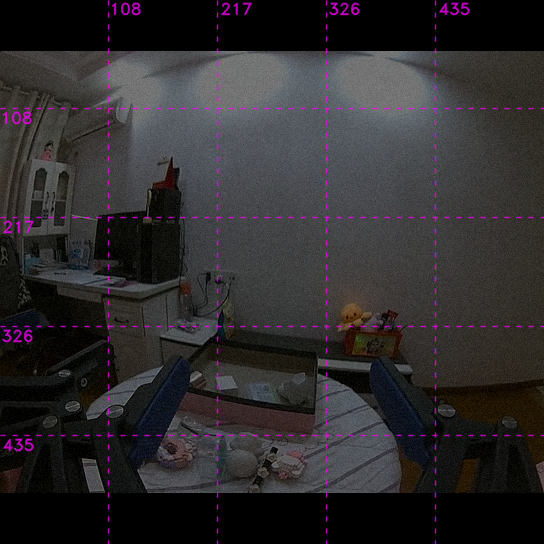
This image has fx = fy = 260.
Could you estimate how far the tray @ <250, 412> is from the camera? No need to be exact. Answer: 0.4 m
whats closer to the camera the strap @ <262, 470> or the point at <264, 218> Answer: the strap @ <262, 470>
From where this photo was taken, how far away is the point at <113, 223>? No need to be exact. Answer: 1.6 m
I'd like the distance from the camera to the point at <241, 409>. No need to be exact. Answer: 0.4 m
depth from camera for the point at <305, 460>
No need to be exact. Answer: 0.3 m
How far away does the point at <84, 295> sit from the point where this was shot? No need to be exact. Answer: 1.2 m
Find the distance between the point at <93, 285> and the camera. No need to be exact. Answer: 1.2 m
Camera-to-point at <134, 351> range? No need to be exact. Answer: 1.2 m
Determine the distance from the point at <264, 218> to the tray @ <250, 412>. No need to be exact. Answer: 1.3 m
